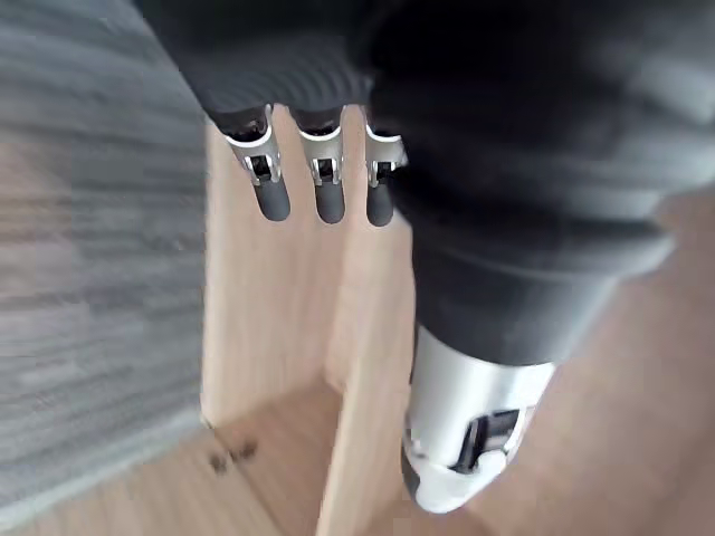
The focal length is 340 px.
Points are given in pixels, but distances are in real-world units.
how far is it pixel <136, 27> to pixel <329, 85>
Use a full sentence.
Taking depth into account, pixel <136, 27> and pixel <329, 85> are 67.5 centimetres apart.

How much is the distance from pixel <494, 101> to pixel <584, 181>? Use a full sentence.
Pixel <494, 101> and pixel <584, 181> are 1.3 centimetres apart.

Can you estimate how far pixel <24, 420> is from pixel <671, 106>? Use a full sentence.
The straight-line distance between pixel <671, 106> and pixel <24, 420> is 91.1 centimetres.

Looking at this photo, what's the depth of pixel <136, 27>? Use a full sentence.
The z-distance from the camera to pixel <136, 27> is 52.6 centimetres.

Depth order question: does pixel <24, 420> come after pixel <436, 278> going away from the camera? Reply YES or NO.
YES

